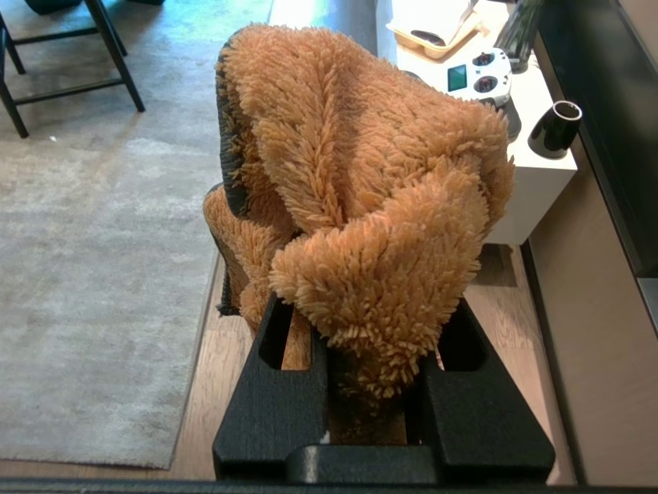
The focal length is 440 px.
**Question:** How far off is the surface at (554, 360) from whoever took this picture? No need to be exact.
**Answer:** 113 centimetres.

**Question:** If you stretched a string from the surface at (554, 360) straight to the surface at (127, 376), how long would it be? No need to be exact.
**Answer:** 109 centimetres.

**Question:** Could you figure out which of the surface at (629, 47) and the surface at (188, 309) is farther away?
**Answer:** The surface at (188, 309).

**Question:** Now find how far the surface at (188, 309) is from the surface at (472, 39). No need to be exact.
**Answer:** 111 centimetres.

